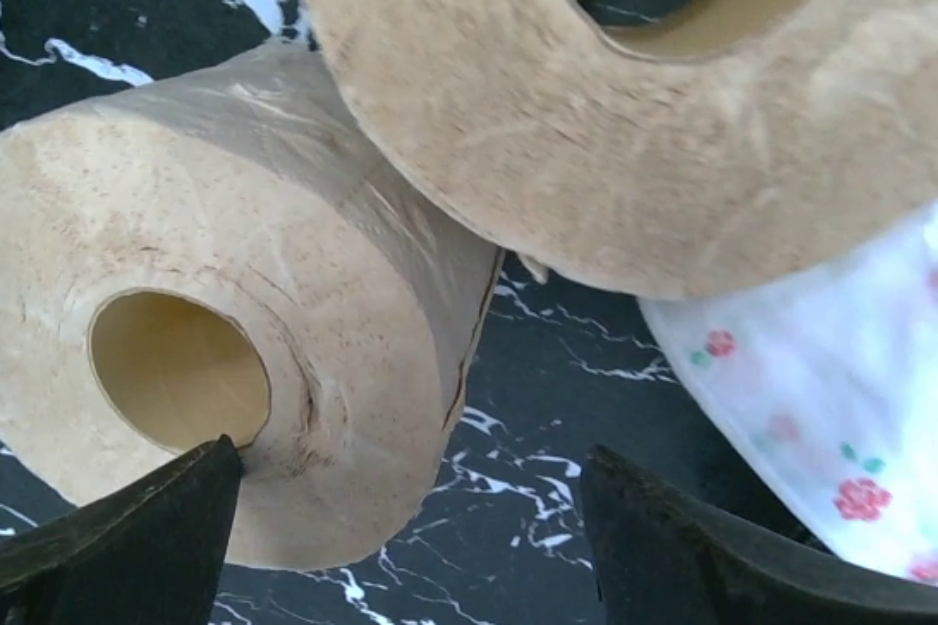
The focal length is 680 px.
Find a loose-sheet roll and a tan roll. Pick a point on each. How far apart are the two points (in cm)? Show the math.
Loose-sheet roll: pixel (182, 261), depth ~ 12.5 cm
Tan roll: pixel (713, 150), depth ~ 10.0 cm
Gap in the image plane ~ 8.8 cm
Depth gap = 12.5 - 10.0 = 2.5 cm
Total distance = sqrt(gap in the image plane**2 + depth gap**2) = sqrt(8.8**2 + 2.5**2) = 9.1 cm
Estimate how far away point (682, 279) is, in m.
0.11
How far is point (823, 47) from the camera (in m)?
0.09
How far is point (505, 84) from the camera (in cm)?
10.0
